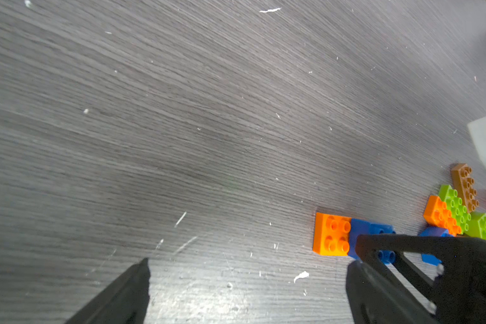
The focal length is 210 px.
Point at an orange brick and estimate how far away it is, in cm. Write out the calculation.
Pixel: (331, 235)
Opposite edges: (314, 233), (348, 236)
Span in pixels = sqrt((348 - 314)**2 + (236 - 233)**2) = 34 px
Real span ~ 3.1 cm
Depth = focal length * real span / span in pixels = 210 * 3.1 / 34 = 19.1 cm
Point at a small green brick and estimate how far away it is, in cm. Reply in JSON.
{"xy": [448, 193], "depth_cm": 29.2}
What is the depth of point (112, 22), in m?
0.13
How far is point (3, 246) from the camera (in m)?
0.10
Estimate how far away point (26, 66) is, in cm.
11.2
